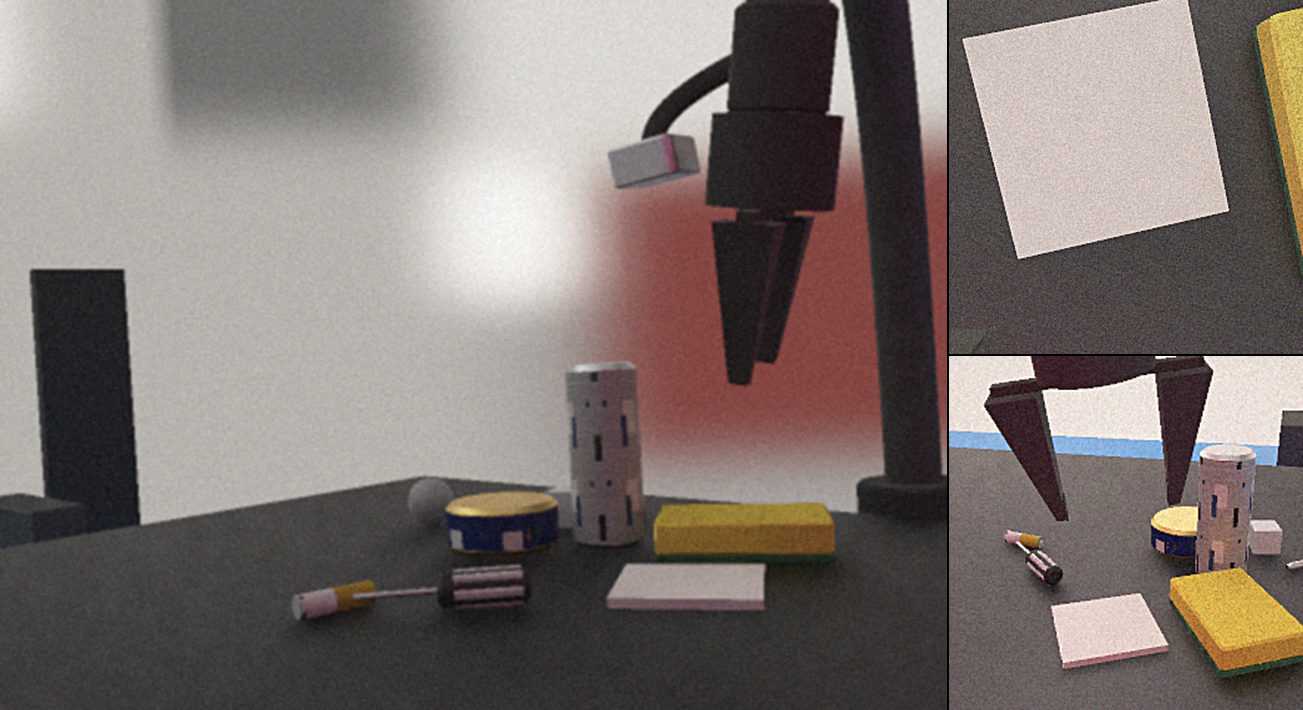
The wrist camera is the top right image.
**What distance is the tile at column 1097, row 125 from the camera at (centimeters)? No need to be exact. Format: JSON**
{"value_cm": 24}

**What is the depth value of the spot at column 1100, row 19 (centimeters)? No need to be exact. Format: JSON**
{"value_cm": 23}

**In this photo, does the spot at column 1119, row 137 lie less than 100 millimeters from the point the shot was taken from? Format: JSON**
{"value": false}

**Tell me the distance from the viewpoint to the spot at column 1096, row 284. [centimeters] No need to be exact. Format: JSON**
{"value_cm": 25}

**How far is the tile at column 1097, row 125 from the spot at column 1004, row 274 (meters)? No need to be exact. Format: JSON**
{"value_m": 0.07}

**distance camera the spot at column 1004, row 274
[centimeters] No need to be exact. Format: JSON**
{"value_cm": 25}

